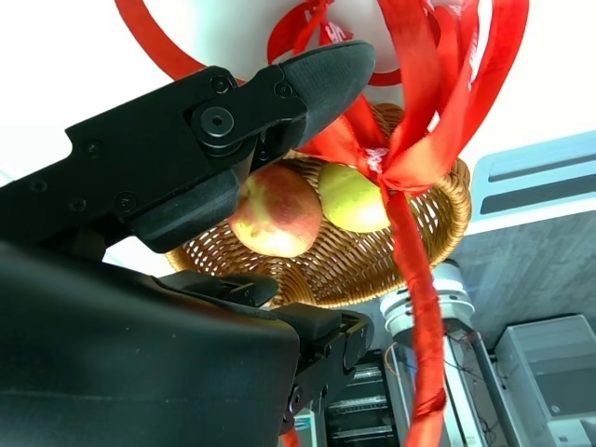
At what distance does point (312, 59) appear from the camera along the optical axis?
0.094 meters

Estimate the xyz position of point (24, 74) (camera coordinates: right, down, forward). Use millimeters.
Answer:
(-159, -87, 209)

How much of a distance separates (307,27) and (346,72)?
0.398ft

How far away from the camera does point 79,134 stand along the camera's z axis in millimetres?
72

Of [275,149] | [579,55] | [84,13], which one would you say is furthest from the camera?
[579,55]

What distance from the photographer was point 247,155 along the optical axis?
0.278 ft

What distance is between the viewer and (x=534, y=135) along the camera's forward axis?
296 mm

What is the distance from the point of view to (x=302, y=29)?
0.204 m

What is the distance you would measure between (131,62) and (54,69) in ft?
0.144

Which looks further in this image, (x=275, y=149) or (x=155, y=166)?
(x=275, y=149)

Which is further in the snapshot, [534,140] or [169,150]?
[534,140]

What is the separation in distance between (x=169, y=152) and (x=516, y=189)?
1.179ft

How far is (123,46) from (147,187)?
0.175 m

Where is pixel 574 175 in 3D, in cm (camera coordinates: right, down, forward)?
(25.8, -4.8, 34.2)

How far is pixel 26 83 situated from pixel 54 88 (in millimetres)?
14

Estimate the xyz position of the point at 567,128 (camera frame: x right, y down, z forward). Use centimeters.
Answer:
(21.6, -8.0, 29.4)

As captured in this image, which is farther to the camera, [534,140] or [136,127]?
[534,140]

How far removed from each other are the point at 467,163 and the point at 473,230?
0.347ft

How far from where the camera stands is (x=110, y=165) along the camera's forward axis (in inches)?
2.84

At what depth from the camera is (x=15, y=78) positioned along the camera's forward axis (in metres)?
0.210

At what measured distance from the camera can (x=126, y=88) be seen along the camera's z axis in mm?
224

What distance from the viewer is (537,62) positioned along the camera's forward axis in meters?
0.243

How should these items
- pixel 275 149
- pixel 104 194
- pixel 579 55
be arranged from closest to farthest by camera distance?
1. pixel 104 194
2. pixel 275 149
3. pixel 579 55
